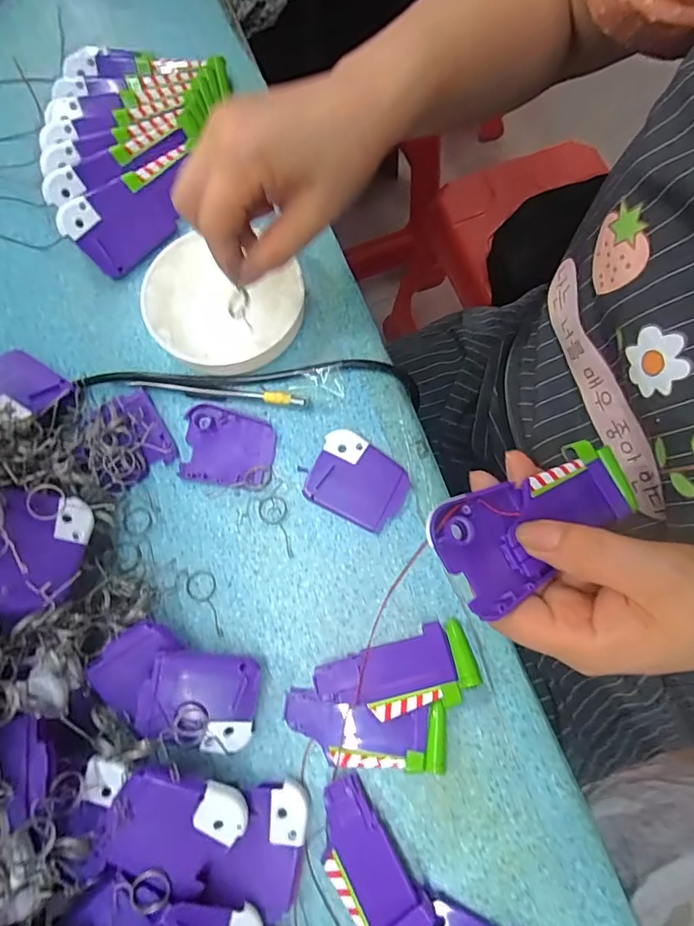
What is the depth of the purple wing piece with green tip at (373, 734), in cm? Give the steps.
Edge pixels: (286, 722), (446, 735)
Actual size ≈ 9.0 cm
Size in the image = √((446 - 286)² + (735 - 722)²) = 161 px
Focal length ≈ 490 px
Distance from the camera = focal length · actual size / size in the image = 490 · 9.0 / 161 = 27.4 cm
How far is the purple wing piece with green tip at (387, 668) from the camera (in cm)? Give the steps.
Edge pixels: (313, 680), (473, 653)
Actual size ≈ 9.3 cm
Size in the image = √((473 - 313)² + (680 - 653)²) = 162 px
Distance from the camera = focal length · actual size / size in the image = 490 · 9.3 / 162 = 28.1 cm
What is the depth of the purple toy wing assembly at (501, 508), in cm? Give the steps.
Edge pixels: (445, 570), (621, 469)
Actual size ≈ 9.7 cm
Size in the image = √((621 - 445)² + (570 - 469)²) = 203 px
Distance from the camera = focal length · actual size / size in the image = 490 · 9.7 / 203 = 23.4 cm
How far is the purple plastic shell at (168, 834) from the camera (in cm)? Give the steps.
Edge pixels: (120, 791), (234, 844)
Actual size ≈ 6.1 cm
Size in the image = √((234 - 120)² + (844 - 791)²) = 126 px
Distance from the camera = focal length · actual size / size in the image = 490 · 6.1 / 126 = 23.7 cm
